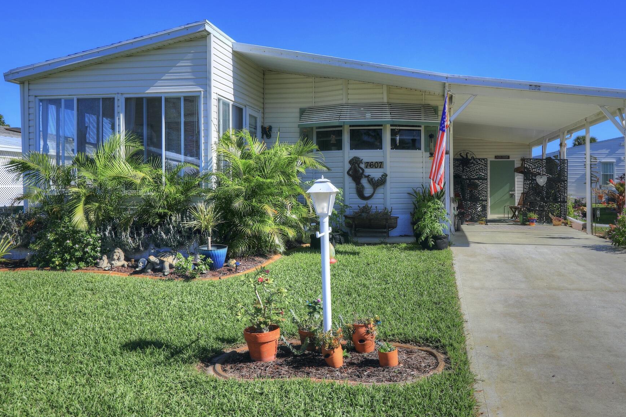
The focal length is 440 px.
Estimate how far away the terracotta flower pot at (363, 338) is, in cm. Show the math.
Edge pixels: (363, 324), (363, 352)
True size ≈ 25.0 cm
Apparent size = 352 - 324 = 28 px
Distance from the camera = focal length · true size / apparent size = 440 · 25.0 / 28 = 392.9 cm
